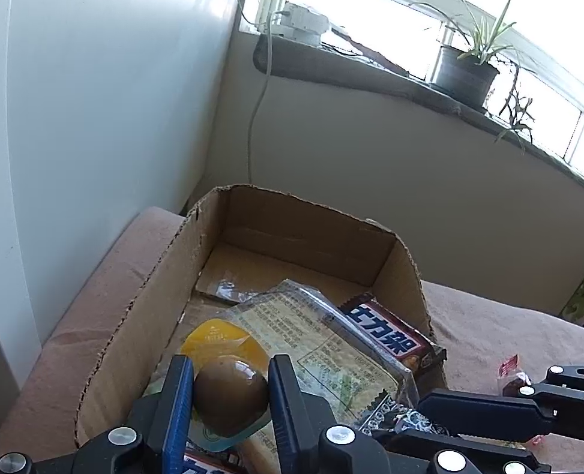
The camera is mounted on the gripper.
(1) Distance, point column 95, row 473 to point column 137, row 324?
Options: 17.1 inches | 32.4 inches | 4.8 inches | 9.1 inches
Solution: 4.8 inches
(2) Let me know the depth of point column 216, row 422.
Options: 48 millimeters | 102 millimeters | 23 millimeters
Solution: 102 millimeters
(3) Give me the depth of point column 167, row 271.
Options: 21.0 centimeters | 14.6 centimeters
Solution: 21.0 centimeters
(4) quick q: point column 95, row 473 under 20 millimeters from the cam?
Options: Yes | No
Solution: No
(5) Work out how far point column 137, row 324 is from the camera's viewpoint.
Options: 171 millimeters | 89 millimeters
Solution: 171 millimeters
